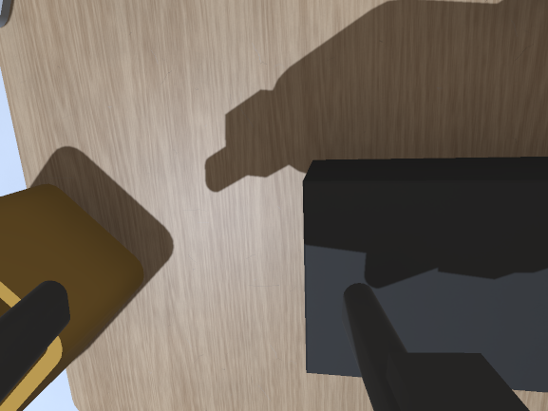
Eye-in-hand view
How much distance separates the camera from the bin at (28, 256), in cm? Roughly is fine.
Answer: 18 cm
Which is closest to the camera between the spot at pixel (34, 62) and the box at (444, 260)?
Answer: the box at (444, 260)
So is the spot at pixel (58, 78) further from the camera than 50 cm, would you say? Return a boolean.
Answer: false
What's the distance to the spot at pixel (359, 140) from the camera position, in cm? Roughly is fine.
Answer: 19 cm
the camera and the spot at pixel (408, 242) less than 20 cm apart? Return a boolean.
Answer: true
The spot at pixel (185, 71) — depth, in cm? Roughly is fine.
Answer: 20 cm
